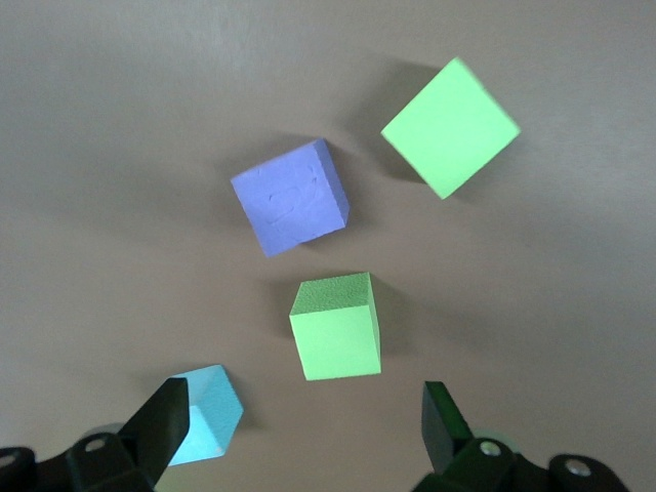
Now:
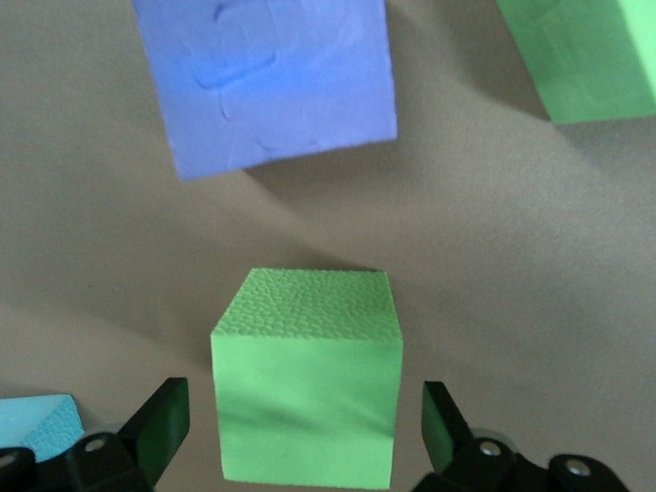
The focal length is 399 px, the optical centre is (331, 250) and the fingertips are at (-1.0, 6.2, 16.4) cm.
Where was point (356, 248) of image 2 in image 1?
[351, 263]
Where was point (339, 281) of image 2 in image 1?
[344, 281]
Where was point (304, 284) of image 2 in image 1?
[327, 286]
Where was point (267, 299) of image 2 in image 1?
[310, 296]
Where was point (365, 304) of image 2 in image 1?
[355, 291]
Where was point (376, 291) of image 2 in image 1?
[361, 283]
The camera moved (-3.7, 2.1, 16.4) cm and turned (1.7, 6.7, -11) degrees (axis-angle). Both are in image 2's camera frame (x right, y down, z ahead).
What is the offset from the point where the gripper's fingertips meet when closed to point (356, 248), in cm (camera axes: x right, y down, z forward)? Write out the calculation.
Same point in image 1: (351, 263)
Lens distortion: small
Without the rotation = (351, 263) rotated by (-1.7, -6.7, 11) degrees = (301, 274)
Parallax in x = 301 − 356 = -55 px
Pixels from centre = 301 − 331 = -30 px
Depth = (focal length × move right − pixels from centre × move ahead) / parallax = (399 × (-3.7) − (-30) × 16.4) / (-55) = (-1476.3 − (-492)) / (-55) = -984.3 / (-55) = 17.9 cm
Right of the camera = (x − centre x) × depth / focal length = (356 − 331) × 17.9 / 399 = 1.1 cm
Down from the camera = (y − centre y) × depth / focal length = (248 − 250) × 17.9 / 399 = -0.1 cm
Offset = (right, down, depth) − fingertips = (1.1, -0.1, 17.9) − (-1.0, 6.2, 16.4) = (2.1, -6.3, 1.5) cm
Between the fingers? no
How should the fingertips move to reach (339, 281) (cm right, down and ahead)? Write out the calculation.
Same point in image 1: (344, 281)
Lens distortion: small
Without the rotation = (344, 281) rotated by (-1.7, -6.7, 11) degrees = (290, 290)
Parallax in x = 290 − 339 = -49 px
Pixels from centre = 290 − 331 = -41 px
Depth = (focal length × move right − pixels from centre × move ahead) / parallax = (399 × (-3.7) − (-41) × 16.4) / (-49) = (-1476.3 − (-672.4)) / (-49) = -803.9 / (-49) = 16.4 cm
Right of the camera = (x − centre x) × depth / focal length = (339 − 331) × 16.4 / 399 = 0.3 cm
Down from the camera = (y − centre y) × depth / focal length = (281 − 250) × 16.4 / 399 = 1.3 cm
Offset = (right, down, depth) − fingertips = (0.3, 1.3, 16.4) − (-1.0, 6.2, 16.4) = (1.3, -4.9, 0.0) cm
Between the fingers? no
